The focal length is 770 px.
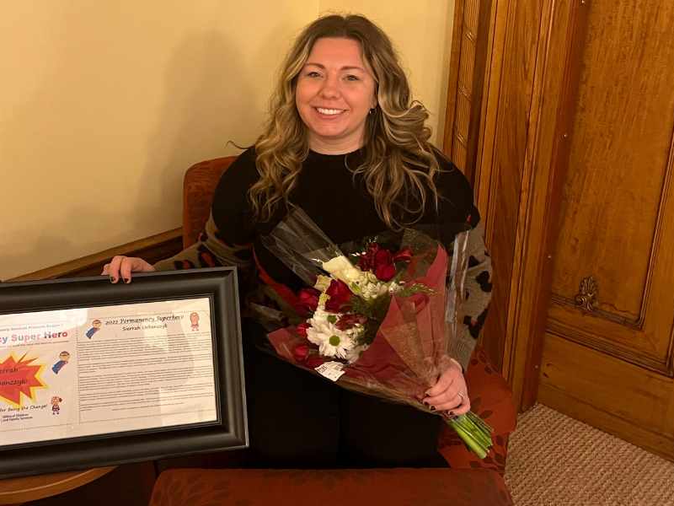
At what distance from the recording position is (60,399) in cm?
149

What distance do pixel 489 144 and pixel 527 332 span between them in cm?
67

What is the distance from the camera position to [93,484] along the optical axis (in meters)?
2.15

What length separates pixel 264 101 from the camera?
2.44 metres

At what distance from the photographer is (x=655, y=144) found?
2.19 meters

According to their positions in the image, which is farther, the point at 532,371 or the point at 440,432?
the point at 532,371

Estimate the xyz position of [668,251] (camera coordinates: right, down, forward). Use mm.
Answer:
(966, -4, 2285)

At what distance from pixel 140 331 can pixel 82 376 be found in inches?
5.6

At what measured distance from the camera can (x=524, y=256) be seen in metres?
2.42

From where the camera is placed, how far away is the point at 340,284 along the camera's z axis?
1426mm

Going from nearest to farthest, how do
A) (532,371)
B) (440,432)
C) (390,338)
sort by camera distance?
1. (390,338)
2. (440,432)
3. (532,371)

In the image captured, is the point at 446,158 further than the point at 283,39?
No

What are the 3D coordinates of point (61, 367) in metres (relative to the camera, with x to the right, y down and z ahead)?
(-0.55, 0.23, 1.50)

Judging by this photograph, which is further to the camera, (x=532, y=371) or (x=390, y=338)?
(x=532, y=371)

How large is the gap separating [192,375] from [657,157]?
1446 millimetres

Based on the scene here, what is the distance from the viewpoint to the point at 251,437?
1.65 metres

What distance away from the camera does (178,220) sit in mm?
2298

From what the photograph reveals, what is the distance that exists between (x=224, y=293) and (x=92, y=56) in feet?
2.37

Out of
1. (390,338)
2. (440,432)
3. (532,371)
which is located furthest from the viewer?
(532,371)

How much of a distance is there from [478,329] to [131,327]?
798mm

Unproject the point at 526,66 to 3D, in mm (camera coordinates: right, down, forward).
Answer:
(526, -518, 2154)

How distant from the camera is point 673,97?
2106mm

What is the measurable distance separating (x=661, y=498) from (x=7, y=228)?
6.54ft
